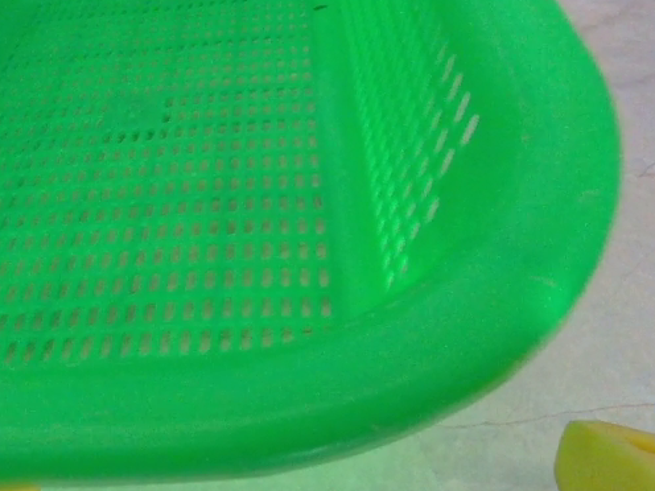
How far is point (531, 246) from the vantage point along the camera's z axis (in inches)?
2.95

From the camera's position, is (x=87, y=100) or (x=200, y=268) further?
(x=87, y=100)

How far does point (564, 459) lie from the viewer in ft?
0.311

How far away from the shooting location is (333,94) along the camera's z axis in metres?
0.238

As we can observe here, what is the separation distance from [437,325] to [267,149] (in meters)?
0.168

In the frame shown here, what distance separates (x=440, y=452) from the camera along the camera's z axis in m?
0.149

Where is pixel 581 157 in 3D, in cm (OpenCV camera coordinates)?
(3.9, -1.4, 8.4)

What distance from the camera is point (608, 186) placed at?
8.2 centimetres

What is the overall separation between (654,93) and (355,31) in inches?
5.45

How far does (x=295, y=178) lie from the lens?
0.695 ft

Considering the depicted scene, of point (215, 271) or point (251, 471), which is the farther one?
point (215, 271)

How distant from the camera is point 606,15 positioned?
11.39 inches

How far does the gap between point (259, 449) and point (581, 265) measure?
0.164 feet

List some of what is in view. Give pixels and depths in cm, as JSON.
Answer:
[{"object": "green tray", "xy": [466, 334], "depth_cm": 6.8}]

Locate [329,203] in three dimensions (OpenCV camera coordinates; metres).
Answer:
(0.000, -0.016, 0.200)

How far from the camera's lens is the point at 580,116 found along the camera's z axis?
88mm

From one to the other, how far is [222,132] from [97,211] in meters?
0.065
